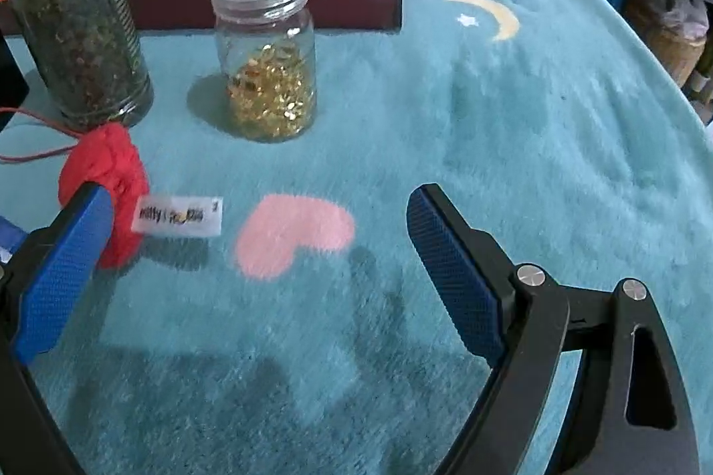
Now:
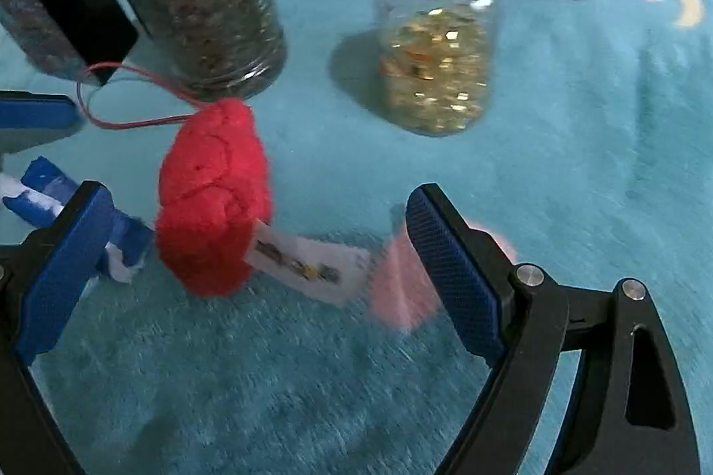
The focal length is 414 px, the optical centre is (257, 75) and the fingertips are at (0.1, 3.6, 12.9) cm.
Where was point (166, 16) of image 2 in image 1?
[60, 59]
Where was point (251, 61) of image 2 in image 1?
[124, 98]
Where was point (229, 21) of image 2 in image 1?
[108, 63]
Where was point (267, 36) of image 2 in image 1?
[137, 78]
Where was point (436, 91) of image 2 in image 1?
[271, 106]
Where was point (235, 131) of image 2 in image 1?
[117, 142]
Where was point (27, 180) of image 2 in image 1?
out of view
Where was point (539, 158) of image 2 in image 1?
[363, 146]
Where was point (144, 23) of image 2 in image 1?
[41, 68]
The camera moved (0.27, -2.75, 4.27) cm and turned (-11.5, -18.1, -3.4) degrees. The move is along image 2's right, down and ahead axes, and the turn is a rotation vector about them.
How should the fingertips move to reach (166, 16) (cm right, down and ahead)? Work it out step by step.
In image 1: (60, 59)
Lens distortion: large, but it mostly cancels out here
Without the rotation = (60, 59) rotated by (11.5, 18.1, 3.4) degrees = (204, -29)
Shift in y = -29 − 16 = -45 px
Pixels from centre = -29 − 75 = -104 px
Depth = (focal length × move down − pixels from centre × move ahead) / shift = (414 × (-2.75) − (-104) × 4.27) / (-45) = (-1138.5 − (-444.08)) / (-45) = -694.42 / (-45) = 15.4 cm
Right of the camera = (x − centre x) × depth / focal length = (166 − 257) × 15.4 / 414 = -3.4 cm
Down from the camera = (y − centre y) × depth / focal length = (16 − 75) × 15.4 / 414 = -2.2 cm
From the fingertips = (right, down, depth) − fingertips = (-3.4, -2.2, 15.4) − (0.1, 3.6, 12.9) = (-3.5, -5.8, 2.5) cm
Between the fingers? no
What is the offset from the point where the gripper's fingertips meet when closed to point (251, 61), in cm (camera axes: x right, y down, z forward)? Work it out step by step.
In image 1: (124, 98)
Lens distortion: small
Without the rotation = (124, 98) rotated by (11.5, 18.1, 3.4) degrees = (260, 11)
Shift in y = 11 − 61 = -50 px
Pixels from centre = 11 − 75 = -64 px
Depth = (focal length × move down − pixels from centre × move ahead) / shift = (414 × (-2.75) − (-64) × 4.27) / (-50) = (-1138.5 − (-273.28)) / (-50) = -865.22 / (-50) = 17.3 cm
Right of the camera = (x − centre x) × depth / focal length = (251 − 257) × 17.3 / 414 = -0.3 cm
Down from the camera = (y − centre y) × depth / focal length = (61 − 75) × 17.3 / 414 = -0.6 cm
From the fingertips = (right, down, depth) − fingertips = (-0.3, -0.6, 17.3) − (0.1, 3.6, 12.9) = (-0.4, -4.2, 4.4) cm
Between the fingers? no
